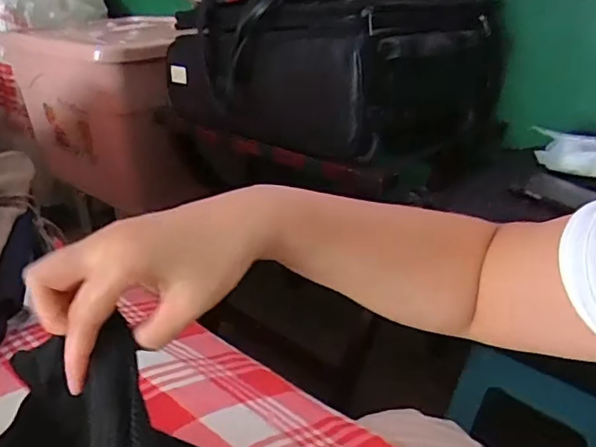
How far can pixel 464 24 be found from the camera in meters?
0.925

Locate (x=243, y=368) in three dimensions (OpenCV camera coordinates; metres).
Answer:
(-0.062, 0.163, 0.626)

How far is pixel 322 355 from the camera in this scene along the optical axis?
1.136 metres

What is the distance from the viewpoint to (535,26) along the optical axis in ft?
3.124

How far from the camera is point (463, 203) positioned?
79.5 cm

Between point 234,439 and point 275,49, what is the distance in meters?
0.577

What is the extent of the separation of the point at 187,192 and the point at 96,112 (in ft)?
1.039

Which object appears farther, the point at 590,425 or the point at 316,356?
the point at 316,356

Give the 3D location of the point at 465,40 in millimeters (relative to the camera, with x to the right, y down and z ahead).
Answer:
(272, -298, 924)

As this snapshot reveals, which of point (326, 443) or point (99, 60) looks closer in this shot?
point (326, 443)

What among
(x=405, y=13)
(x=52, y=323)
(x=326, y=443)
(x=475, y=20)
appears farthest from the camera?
(x=475, y=20)

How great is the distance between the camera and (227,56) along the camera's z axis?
3.086 feet

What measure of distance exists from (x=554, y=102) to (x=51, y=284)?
89.1cm

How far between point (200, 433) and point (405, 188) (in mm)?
502

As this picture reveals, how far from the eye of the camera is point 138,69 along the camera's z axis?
1223mm

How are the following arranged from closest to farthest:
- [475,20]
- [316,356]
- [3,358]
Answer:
[3,358] < [475,20] < [316,356]

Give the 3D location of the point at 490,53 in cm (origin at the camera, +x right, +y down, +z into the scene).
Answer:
(32.4, -28.6, 95.8)

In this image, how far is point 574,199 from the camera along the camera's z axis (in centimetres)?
80.4

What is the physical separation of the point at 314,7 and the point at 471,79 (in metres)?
0.309

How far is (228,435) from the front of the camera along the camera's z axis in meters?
0.485

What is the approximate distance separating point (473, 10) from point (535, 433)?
72.1 centimetres

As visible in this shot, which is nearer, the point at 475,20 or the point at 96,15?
the point at 475,20

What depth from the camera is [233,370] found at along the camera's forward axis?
615 millimetres
